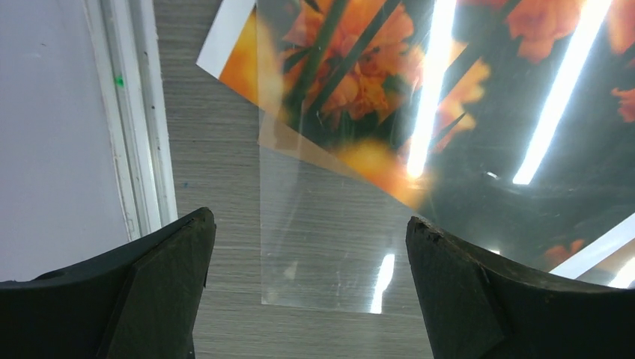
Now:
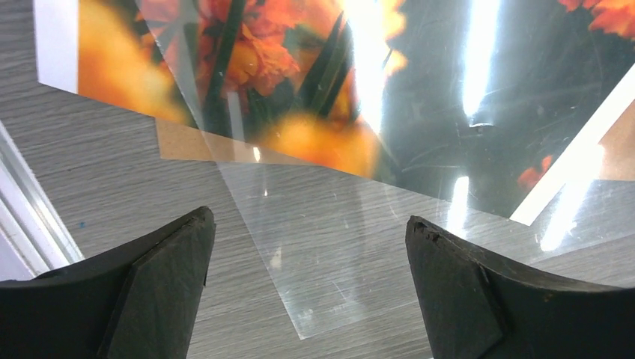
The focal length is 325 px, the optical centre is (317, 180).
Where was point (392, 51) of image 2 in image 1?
[466, 114]
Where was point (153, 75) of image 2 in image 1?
[278, 81]
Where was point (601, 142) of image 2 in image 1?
[634, 244]
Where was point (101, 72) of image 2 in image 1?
[241, 68]
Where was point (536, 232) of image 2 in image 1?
hidden
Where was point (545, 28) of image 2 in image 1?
[600, 131]
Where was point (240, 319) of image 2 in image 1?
[266, 297]
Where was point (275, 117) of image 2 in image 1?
[356, 139]
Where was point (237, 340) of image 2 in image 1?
[256, 315]
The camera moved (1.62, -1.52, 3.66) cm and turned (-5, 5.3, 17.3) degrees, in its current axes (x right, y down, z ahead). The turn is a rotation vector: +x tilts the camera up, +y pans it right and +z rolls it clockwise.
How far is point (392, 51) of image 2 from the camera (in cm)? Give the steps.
Same point in image 1: (466, 114)
Lens distortion: small
Corrected for the turn = (466, 114) rotated by (5, -5.3, -17.3) degrees = (405, 50)
Shift in x = 405 - 392 = 13 px
Pixels from centre = 405 - 317 = 88 px
Depth = (focal length · move right - pixels from centre · move ahead) / shift = (325 · 1.62 - 88 · 3.66) / 13 = (526.5 - 322.08) / 13 = 204.42 / 13 = 15.7 cm
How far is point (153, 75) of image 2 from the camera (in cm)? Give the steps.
Same point in image 1: (278, 81)
Lens distortion: small
Corrected for the turn = (278, 81) rotated by (5, -5.3, -17.3) degrees = (212, 69)
Shift in x = 212 - 153 = 59 px
Pixels from centre = 212 - 317 = -105 px
Depth = (focal length · move right - pixels from centre · move ahead) / shift = (325 · 1.62 - (-105) · 3.66) / 59 = (526.5 - (-384.3)) / 59 = 910.8 / 59 = 15.4 cm
